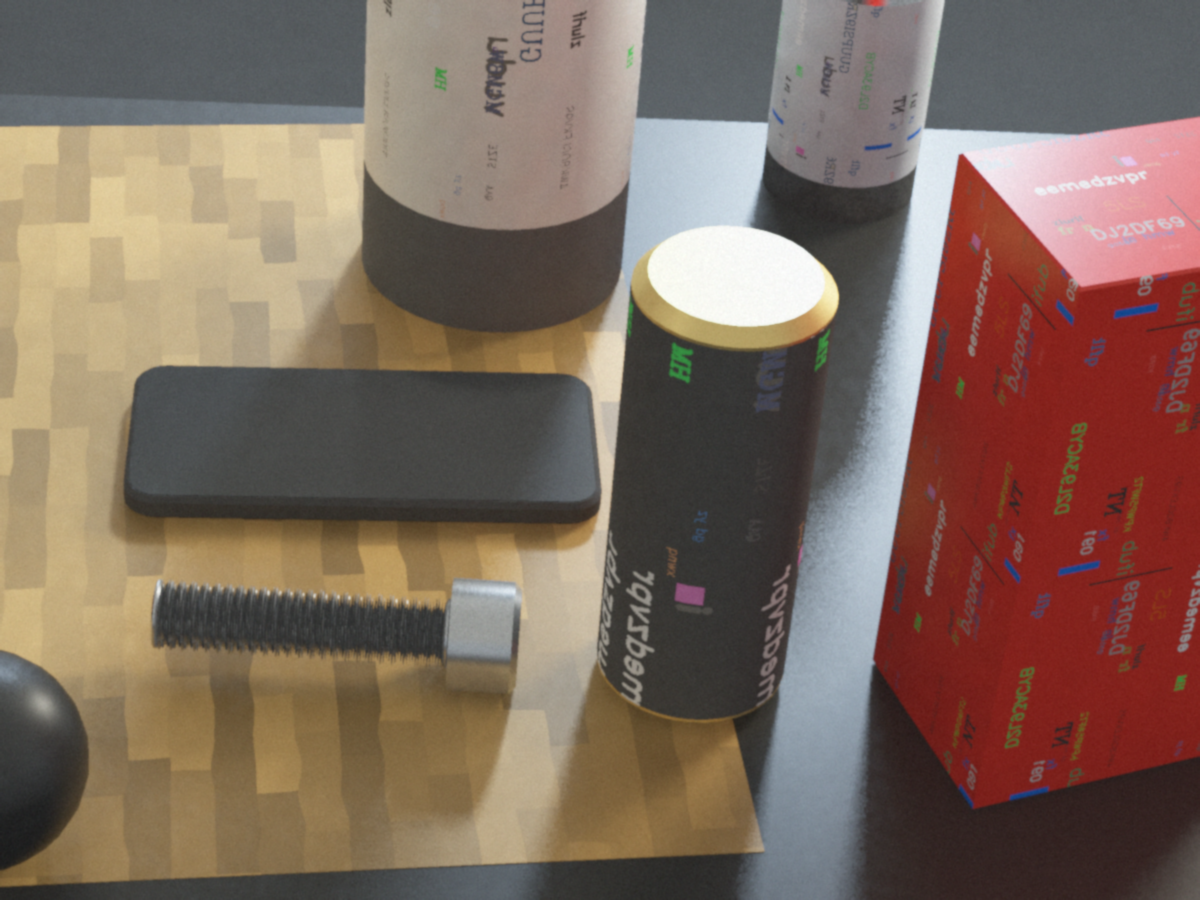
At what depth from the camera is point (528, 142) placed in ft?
2.944

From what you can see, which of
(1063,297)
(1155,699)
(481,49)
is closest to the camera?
(1063,297)

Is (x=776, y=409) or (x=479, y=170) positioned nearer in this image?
(x=776, y=409)

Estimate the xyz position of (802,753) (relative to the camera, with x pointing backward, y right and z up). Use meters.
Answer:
(-0.791, 0.055, -0.083)

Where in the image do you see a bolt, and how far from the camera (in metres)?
(329, 626), 0.789 metres

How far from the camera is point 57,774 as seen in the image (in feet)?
2.331

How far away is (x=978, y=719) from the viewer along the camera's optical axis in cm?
76.5

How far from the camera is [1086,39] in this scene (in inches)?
113.60

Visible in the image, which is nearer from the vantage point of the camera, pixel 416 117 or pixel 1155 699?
pixel 1155 699

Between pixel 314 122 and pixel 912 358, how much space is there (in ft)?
0.789

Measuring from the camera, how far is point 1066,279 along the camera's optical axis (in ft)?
2.233

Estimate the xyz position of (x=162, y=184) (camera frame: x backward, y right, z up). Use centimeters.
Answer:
(-99.6, -15.1, 9.2)

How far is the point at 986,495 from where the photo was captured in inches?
29.08

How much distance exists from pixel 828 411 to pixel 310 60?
6.210 ft

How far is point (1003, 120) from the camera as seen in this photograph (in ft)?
9.011

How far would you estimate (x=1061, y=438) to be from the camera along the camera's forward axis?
27.70 inches

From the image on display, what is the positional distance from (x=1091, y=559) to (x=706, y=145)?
349 millimetres

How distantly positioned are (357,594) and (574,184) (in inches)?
6.41
